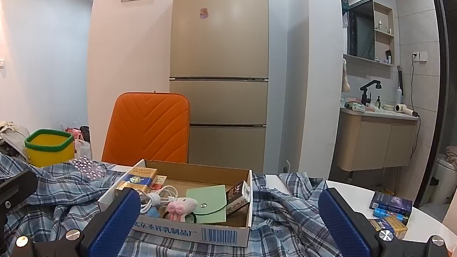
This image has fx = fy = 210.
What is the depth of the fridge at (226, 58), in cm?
108.6
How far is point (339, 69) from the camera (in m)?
1.148
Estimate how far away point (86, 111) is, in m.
2.938
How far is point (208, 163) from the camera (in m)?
1.169
